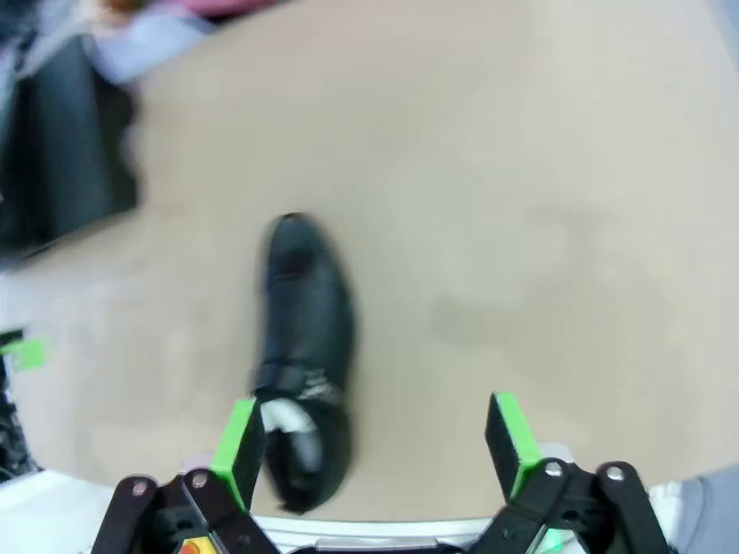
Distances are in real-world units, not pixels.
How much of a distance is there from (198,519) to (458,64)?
1.335 feet

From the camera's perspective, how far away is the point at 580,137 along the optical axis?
1.103 feet

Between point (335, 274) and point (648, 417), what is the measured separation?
338mm

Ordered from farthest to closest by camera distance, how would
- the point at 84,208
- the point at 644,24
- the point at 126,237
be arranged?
the point at 126,237 > the point at 84,208 > the point at 644,24

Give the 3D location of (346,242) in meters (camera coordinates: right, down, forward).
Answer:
(-0.022, -0.041, 0.401)

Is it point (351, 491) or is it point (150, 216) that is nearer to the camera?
point (351, 491)

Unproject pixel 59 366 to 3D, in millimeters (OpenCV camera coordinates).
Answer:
(-503, 132, 542)

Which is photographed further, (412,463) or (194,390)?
(194,390)

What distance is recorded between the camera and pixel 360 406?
1.339 ft

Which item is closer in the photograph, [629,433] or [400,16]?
[629,433]

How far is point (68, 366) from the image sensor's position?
1.750 feet

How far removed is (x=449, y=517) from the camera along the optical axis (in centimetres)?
39.2

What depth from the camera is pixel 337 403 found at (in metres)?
0.362

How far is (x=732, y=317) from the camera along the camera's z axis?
30.2 centimetres

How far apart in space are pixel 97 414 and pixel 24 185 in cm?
35.2

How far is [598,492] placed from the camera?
81 millimetres

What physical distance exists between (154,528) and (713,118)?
1.647 ft

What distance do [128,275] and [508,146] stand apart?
469 mm

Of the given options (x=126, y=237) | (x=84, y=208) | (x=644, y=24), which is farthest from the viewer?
(x=126, y=237)

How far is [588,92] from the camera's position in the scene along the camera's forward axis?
330 mm

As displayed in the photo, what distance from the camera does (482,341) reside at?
37.3 cm

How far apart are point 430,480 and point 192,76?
536mm

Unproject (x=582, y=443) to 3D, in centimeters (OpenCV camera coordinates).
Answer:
(20.7, 15.4, 35.2)
